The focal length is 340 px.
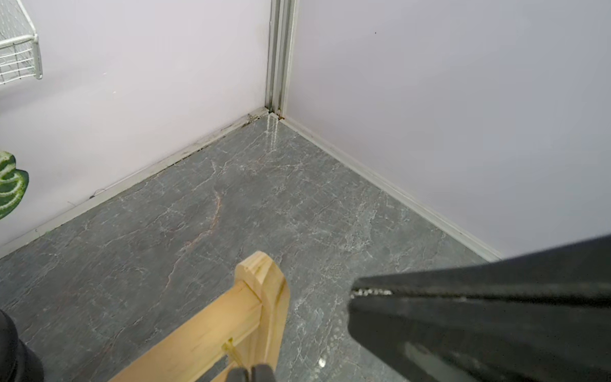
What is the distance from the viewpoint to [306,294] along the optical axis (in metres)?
0.469

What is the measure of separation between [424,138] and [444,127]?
3.5cm

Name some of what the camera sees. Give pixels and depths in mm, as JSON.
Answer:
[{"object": "jewelry display stand", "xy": [170, 361], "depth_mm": 130}]

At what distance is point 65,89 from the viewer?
1.377ft

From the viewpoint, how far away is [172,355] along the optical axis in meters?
0.131

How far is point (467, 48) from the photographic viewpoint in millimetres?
512

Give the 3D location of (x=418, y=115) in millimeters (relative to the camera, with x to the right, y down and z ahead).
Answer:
(171, -112, 592)

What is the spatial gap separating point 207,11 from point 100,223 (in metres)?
0.361

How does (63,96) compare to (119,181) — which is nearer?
(63,96)

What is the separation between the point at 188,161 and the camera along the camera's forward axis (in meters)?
0.603

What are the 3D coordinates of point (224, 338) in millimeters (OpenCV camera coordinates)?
(-36, 60, 144)

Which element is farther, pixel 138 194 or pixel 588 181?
pixel 138 194

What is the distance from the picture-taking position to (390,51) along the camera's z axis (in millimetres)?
578

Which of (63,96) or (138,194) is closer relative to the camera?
(63,96)

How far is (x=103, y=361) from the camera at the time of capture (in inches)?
14.26

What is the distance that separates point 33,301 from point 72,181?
181mm

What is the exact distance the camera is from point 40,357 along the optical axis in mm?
350

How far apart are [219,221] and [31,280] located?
269 millimetres
